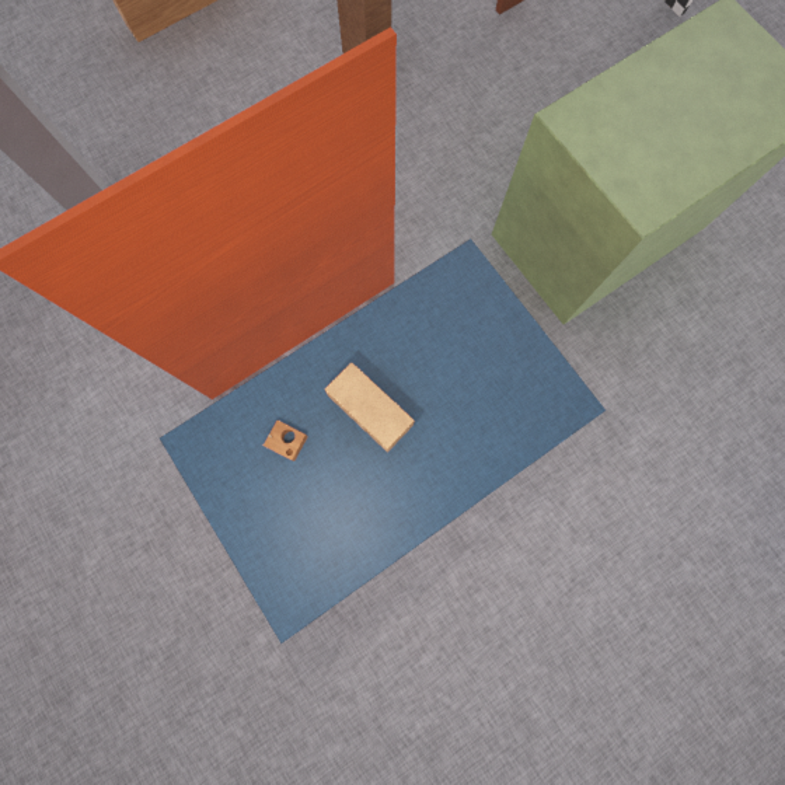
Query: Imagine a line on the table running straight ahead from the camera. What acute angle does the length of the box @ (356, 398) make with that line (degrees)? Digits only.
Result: 47
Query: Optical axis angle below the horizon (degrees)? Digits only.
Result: 77
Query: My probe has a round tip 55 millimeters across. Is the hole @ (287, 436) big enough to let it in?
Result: No.
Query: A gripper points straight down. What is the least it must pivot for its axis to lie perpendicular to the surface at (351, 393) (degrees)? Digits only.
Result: 0
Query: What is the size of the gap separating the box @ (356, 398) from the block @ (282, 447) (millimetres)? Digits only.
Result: 97
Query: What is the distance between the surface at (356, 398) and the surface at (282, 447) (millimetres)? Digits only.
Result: 194
